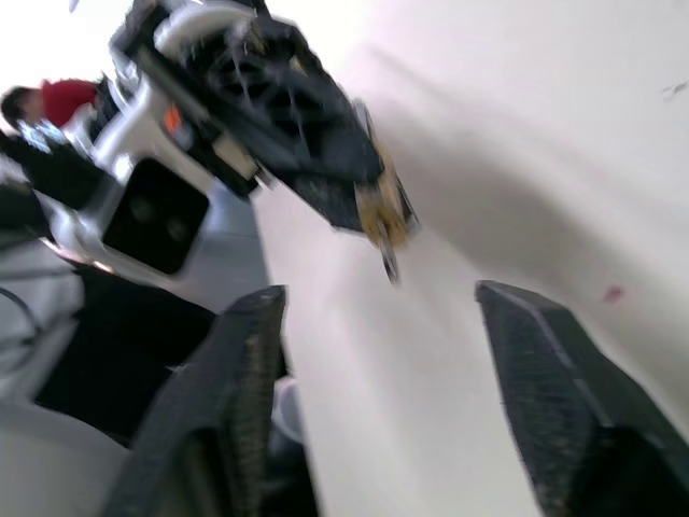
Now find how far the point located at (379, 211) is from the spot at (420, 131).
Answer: 0.176 meters
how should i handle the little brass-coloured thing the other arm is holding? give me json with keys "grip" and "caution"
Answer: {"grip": "close gently on an exposed part of it, keeping clear of the other gripper's fingers", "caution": "don't pull until the other gripper lets go, and avoid bending the thin silvery tip"}
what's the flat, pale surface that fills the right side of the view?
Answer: it's a white tabletop.
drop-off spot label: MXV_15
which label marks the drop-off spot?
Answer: it's MXV_15
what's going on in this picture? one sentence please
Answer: a robot arm with a dark gripper holds a small brass-coloured piece with a silvery tip over a white table, with the camera's own gripper fingers open below and someone in red in the background.
